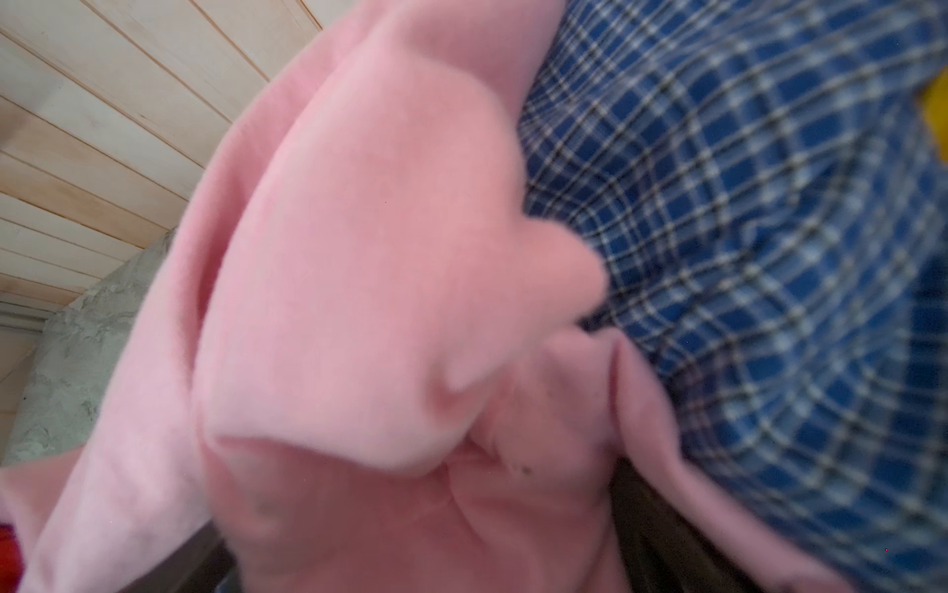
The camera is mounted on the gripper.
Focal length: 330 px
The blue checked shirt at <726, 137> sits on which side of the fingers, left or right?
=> right
